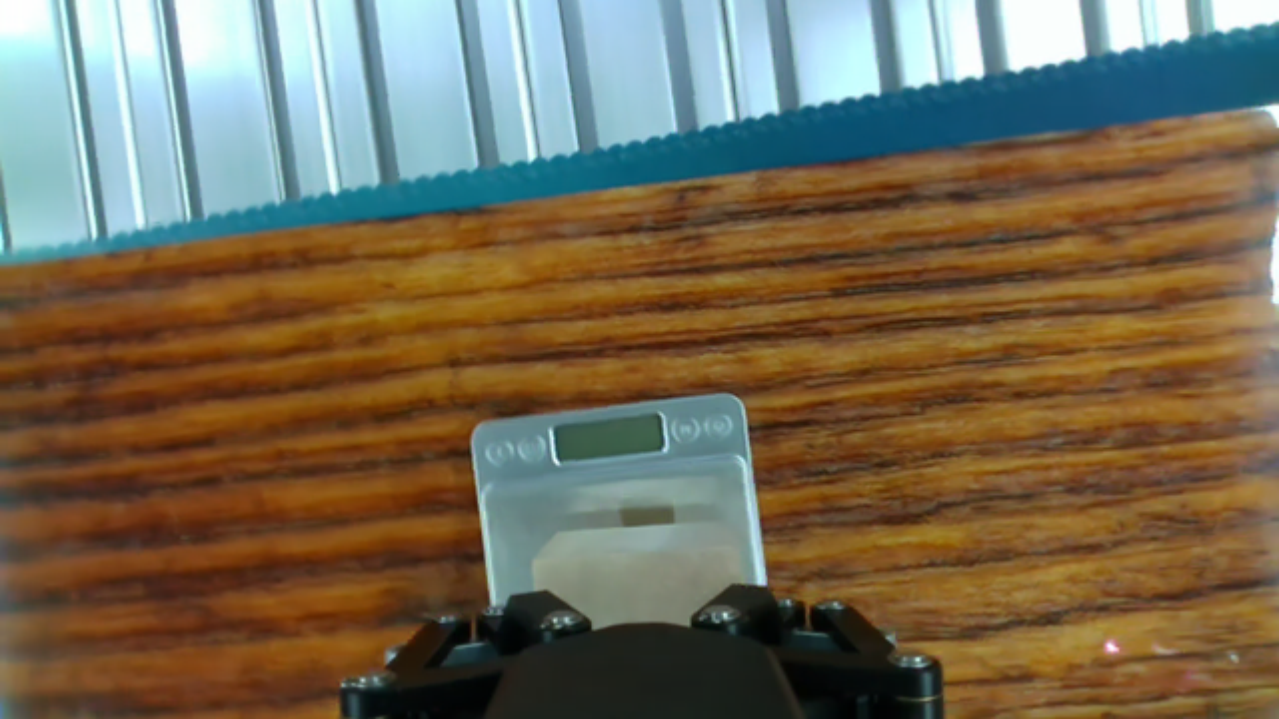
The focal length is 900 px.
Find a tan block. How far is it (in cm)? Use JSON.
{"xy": [630, 572], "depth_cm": 34.3}
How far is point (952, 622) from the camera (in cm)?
35.1
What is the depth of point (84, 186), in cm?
36.2
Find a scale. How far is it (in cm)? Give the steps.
Pixel: (608, 440)
Edges: (483, 533), (753, 501)
Size in the image = sqrt((753 - 483)^2 + (533 - 501)^2) = 272 px
True size ≈ 10.3 cm
Depth = focal length * true size / size in the image = 900 * 10.3 / 272 = 34.1 cm
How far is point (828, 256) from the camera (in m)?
0.351
